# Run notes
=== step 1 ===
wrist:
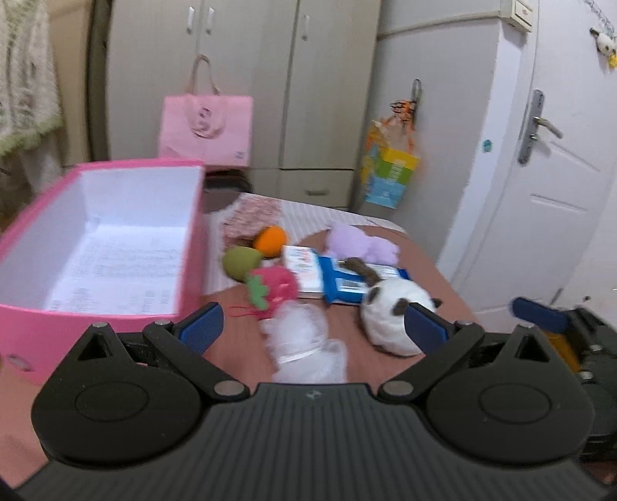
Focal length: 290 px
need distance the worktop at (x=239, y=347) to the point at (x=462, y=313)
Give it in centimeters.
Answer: 28.6 cm
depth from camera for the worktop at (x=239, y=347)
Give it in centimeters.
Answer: 25.3 cm
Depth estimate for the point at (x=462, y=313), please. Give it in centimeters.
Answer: 34.2 cm
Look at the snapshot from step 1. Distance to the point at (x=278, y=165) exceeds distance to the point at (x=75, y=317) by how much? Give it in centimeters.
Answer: 101.9 cm
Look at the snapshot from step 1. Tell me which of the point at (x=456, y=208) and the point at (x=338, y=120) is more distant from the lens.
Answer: the point at (x=338, y=120)
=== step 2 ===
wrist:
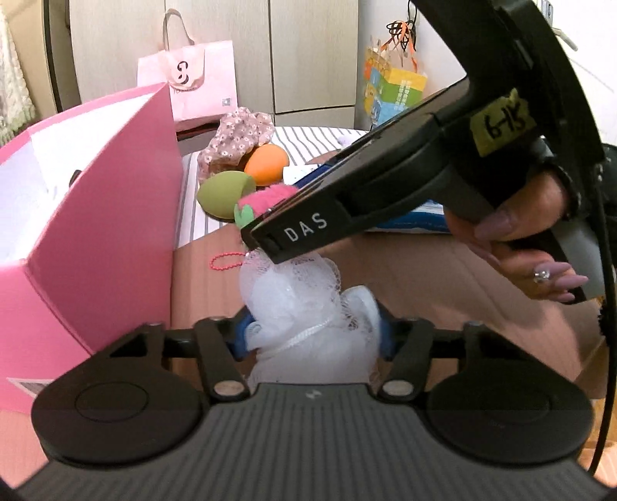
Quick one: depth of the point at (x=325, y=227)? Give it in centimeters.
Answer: 9.9 cm
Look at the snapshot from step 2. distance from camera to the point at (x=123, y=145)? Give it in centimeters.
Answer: 11.6 cm
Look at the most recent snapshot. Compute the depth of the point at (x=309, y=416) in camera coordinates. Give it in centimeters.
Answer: 5.1 cm
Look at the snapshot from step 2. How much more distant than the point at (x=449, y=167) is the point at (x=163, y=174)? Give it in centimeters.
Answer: 12.2 cm
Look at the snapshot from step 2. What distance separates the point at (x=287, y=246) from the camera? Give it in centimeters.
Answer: 11.3 cm
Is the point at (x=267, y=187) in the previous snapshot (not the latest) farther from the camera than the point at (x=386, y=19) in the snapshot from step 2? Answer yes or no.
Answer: yes
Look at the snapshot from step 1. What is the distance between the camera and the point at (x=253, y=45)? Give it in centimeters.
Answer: 84.9 cm
